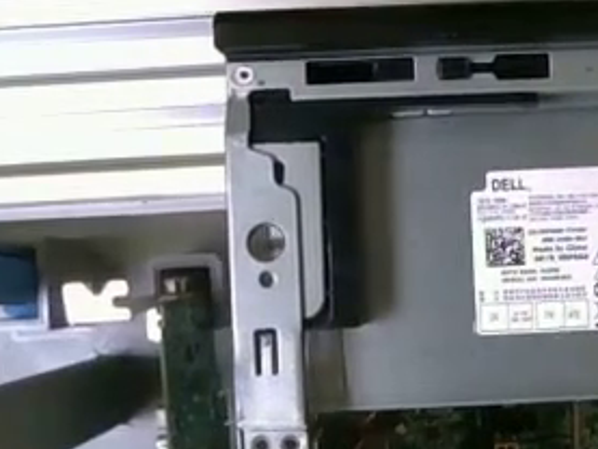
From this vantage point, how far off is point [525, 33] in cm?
20.9

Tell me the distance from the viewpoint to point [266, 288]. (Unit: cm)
21.1

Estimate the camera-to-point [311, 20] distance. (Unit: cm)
21.6

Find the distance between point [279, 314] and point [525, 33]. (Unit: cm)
9.2

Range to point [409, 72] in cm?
21.3

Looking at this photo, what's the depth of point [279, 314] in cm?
21.0

